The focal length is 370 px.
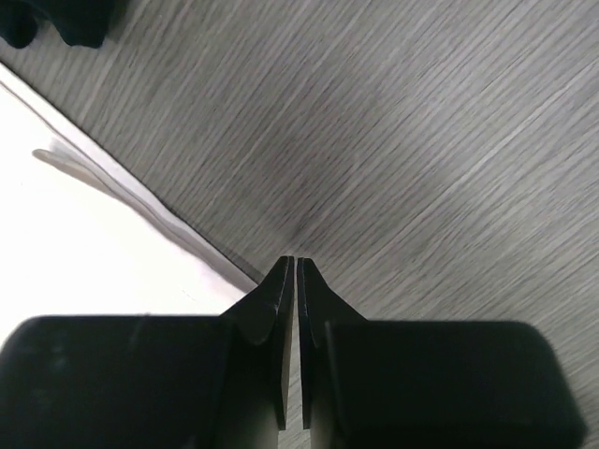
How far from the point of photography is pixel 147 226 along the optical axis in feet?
0.55

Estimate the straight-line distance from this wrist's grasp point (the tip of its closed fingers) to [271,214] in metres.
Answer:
0.03

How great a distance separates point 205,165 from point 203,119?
1.9cm

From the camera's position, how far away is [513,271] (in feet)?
0.48

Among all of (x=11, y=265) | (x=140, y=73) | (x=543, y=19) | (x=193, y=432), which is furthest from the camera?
(x=11, y=265)

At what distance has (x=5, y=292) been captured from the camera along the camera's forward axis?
19.4cm

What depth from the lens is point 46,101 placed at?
154 mm

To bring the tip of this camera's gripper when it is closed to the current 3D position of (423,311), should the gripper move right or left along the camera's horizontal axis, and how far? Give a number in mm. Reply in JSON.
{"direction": "right", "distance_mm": 56}

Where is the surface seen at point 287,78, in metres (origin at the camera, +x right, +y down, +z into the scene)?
(-0.005, -0.055, 0.137)

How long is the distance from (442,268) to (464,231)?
0.060 feet

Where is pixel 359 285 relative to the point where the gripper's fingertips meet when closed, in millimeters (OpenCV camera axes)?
(28, 9, 10)

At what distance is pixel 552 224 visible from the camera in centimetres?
13.8

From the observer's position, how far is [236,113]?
0.472 feet

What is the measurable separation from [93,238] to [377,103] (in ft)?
0.47

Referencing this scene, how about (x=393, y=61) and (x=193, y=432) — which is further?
(x=393, y=61)

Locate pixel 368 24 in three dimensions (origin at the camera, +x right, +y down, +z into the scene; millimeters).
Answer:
(23, -69, 126)

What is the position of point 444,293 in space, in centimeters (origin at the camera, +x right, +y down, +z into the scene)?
(6.1, 2.9, 15.5)

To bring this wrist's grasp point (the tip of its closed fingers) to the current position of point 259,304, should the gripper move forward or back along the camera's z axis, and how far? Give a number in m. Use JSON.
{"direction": "back", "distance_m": 0.057}

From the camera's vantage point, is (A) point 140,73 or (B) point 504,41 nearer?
(B) point 504,41

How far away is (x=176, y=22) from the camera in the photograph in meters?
0.14

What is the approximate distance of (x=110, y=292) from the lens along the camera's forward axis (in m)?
0.18

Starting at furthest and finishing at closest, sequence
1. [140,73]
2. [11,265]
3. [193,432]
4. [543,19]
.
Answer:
[11,265] > [140,73] > [543,19] > [193,432]

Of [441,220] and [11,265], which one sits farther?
[11,265]

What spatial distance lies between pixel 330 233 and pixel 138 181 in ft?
0.28

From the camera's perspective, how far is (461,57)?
0.12 m

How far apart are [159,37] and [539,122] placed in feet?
0.47

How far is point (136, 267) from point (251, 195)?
0.07 meters
